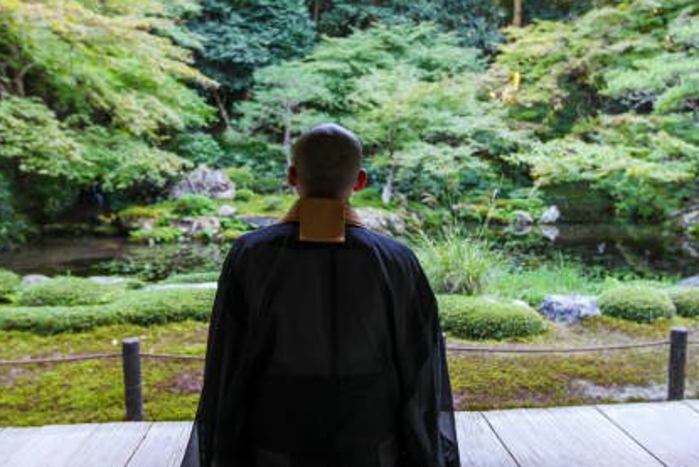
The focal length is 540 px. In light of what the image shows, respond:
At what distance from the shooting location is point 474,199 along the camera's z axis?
1105 cm

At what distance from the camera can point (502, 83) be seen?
10.1 m

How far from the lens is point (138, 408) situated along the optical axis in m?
2.22

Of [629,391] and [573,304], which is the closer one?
[629,391]

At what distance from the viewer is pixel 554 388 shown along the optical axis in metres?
2.82

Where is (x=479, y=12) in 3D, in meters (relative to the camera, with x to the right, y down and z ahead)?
(3.10, -5.33, 13.07)

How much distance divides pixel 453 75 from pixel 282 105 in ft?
10.7

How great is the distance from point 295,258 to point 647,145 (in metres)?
6.85

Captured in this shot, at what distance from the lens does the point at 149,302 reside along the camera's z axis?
12.6 feet

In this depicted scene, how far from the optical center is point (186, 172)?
10.0m

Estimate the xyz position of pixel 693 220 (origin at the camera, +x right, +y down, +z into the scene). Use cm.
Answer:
(619, -26, 1030)

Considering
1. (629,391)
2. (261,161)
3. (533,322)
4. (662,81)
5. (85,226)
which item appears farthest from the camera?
(261,161)

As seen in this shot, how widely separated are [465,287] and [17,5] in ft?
13.8

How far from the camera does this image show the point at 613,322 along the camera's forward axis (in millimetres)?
3989

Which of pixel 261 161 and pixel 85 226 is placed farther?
pixel 261 161

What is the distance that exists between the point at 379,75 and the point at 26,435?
8026mm

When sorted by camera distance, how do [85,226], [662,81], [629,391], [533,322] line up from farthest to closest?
[85,226] → [662,81] → [533,322] → [629,391]

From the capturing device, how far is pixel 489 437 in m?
2.05

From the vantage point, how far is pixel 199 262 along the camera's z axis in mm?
6977

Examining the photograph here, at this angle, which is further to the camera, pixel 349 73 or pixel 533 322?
pixel 349 73

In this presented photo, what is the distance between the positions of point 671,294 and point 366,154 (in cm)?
655

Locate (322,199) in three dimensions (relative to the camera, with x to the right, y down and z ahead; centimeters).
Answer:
(-7, -8, 125)

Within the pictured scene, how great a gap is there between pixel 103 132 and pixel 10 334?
10.8 ft
